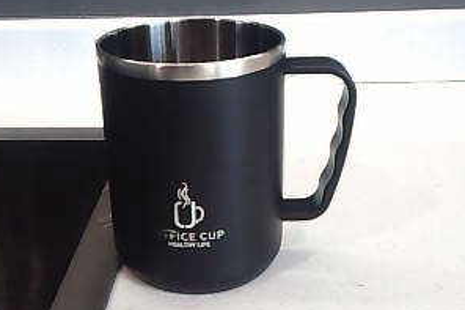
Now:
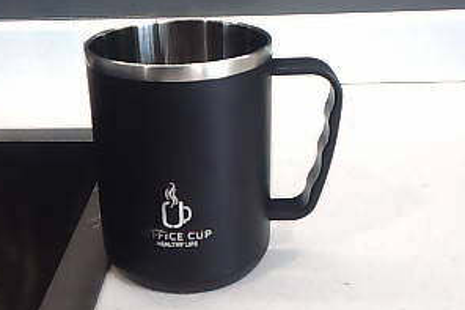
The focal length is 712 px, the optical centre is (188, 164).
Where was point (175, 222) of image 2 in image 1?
[187, 222]
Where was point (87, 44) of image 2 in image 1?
[98, 43]
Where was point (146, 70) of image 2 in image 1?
[159, 68]
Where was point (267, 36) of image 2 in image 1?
[280, 35]
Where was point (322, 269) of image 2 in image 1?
[335, 270]
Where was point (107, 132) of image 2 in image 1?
[119, 131]
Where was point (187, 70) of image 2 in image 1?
[200, 68]
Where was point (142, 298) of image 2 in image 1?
[154, 298]
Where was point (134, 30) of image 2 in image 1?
[146, 29]
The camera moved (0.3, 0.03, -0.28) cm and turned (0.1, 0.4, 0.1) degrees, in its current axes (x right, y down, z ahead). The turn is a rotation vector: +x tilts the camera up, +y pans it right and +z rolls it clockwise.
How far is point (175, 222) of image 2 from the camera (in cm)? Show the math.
Same point in image 1: (187, 222)
Lens distortion: small
Without the rotation = (187, 222) rotated by (-0.1, -0.4, -0.1) degrees = (182, 223)
Disparity in x = 182 - 175 = 7 px, too small to triangulate
Depth ~ 31.0 cm
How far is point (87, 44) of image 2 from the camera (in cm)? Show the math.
Same point in image 1: (98, 43)
Lens distortion: small
Without the rotation = (98, 43) rotated by (-0.1, -0.4, -0.1) degrees = (93, 44)
Disparity in x = 93 - 87 = 6 px, too small to triangulate
Depth ~ 31.5 cm
